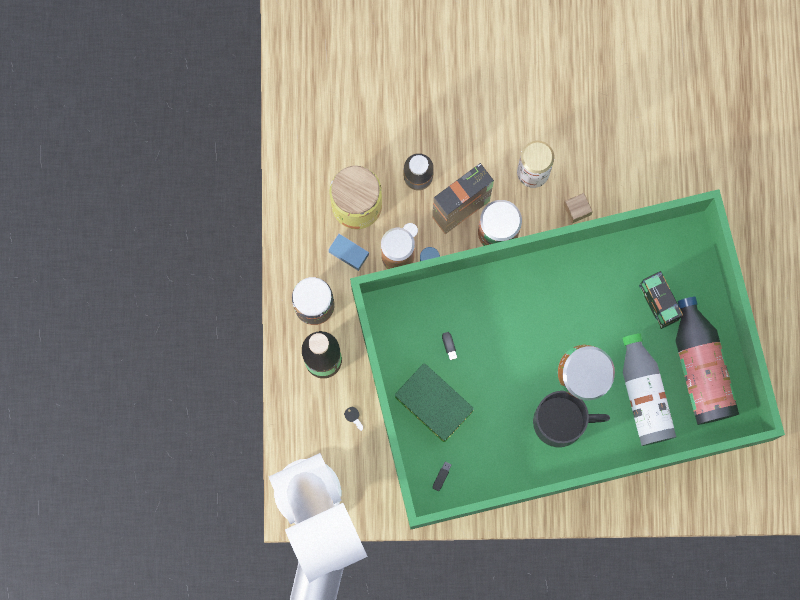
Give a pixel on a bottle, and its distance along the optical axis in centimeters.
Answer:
[646,393], 382.9 centimeters

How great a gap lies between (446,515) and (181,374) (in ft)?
3.725

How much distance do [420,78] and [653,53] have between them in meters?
0.385

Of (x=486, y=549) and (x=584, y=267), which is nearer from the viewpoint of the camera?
(x=584, y=267)

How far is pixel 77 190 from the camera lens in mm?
4794

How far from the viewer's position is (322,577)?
3.308m

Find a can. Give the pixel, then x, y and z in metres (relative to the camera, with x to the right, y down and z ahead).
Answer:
[499,222], at (0.157, -0.122, 3.804)

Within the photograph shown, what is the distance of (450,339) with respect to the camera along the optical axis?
388.9cm

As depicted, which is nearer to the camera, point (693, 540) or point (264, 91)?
point (264, 91)

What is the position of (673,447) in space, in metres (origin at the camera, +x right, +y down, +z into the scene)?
(0.439, 0.237, 3.874)

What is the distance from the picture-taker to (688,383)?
3.844m

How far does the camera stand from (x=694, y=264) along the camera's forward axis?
3.915 meters

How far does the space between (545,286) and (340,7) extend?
1.876 feet

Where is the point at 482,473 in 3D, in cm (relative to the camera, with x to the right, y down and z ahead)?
(13.2, 27.8, 386.9)

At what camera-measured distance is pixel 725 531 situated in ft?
12.661

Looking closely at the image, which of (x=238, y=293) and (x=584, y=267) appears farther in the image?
(x=238, y=293)

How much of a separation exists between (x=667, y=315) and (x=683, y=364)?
85 millimetres

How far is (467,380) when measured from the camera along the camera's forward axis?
3.889 m

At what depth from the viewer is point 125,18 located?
484.2 centimetres
